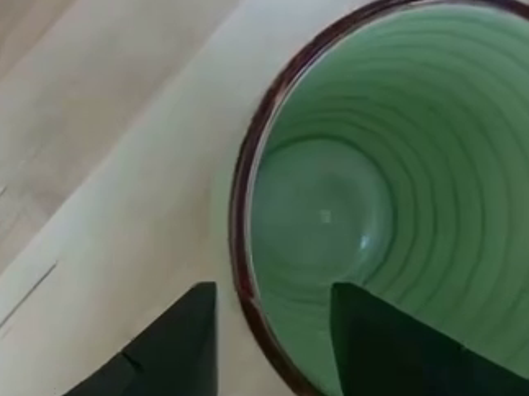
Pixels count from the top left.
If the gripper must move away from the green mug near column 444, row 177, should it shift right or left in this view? left
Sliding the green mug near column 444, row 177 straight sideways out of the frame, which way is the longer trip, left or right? left
